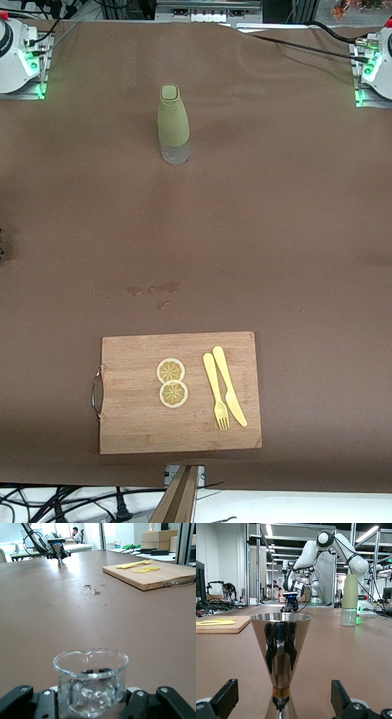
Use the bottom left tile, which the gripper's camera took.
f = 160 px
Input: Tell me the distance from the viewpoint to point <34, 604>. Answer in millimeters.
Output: 409 millimeters
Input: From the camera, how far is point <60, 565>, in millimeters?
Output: 982 millimeters
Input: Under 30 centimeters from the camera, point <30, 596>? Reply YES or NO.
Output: NO
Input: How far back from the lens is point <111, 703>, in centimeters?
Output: 10.0 centimeters
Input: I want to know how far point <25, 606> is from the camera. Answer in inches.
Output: 15.9 inches
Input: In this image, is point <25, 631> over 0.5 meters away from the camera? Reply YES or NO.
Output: NO
